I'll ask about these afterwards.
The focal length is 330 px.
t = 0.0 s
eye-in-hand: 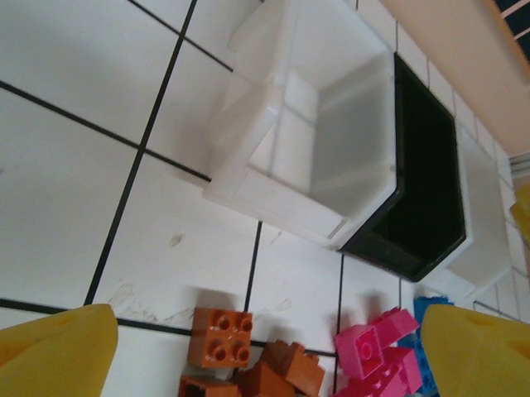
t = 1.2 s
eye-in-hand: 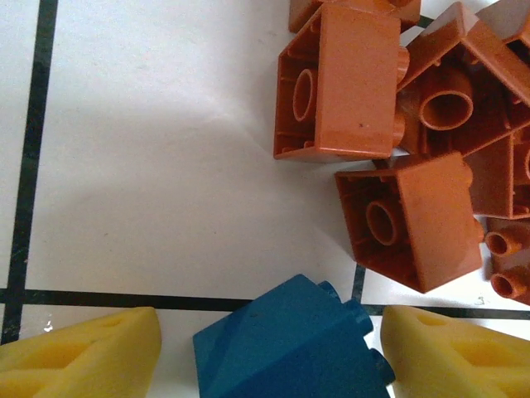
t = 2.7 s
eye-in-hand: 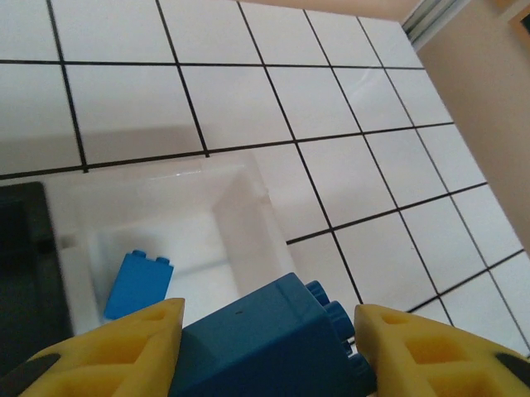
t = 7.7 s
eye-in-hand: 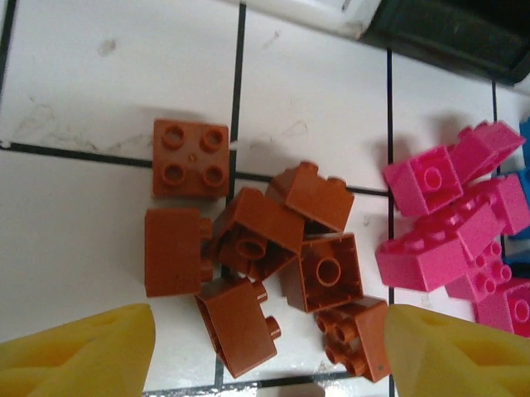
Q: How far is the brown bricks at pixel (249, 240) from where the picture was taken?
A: roughly 13.5 cm
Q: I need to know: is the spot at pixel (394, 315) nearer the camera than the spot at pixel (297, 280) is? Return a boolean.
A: true
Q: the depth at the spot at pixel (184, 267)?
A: roughly 12.0 cm
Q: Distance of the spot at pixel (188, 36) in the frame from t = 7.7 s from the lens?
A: roughly 16.3 cm
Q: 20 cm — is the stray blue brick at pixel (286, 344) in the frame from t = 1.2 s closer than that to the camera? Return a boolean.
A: true
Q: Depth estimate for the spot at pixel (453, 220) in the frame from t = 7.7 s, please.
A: roughly 17.6 cm
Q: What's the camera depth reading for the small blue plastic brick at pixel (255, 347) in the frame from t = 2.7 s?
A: roughly 6.8 cm
